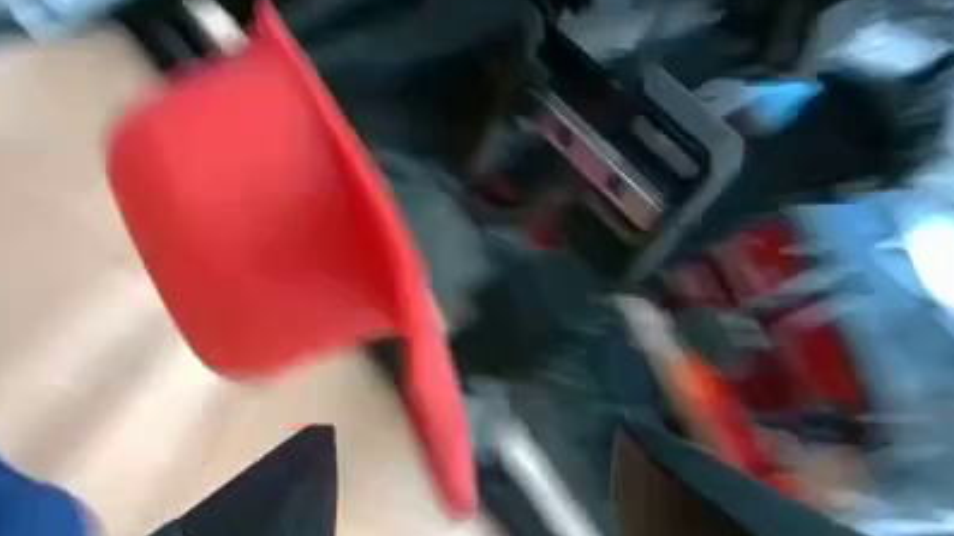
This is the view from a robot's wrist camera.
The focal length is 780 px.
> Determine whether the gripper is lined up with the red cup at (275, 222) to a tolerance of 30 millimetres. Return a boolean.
false
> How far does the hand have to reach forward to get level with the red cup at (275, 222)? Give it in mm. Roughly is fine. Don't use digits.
fifty millimetres
